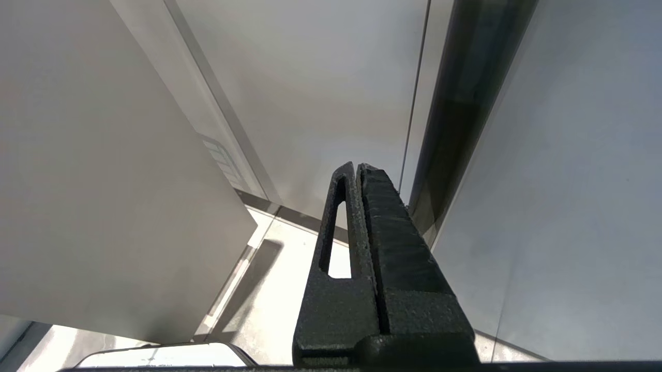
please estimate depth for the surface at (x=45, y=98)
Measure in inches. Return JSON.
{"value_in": 10}
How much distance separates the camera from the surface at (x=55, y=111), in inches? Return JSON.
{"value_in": 11}
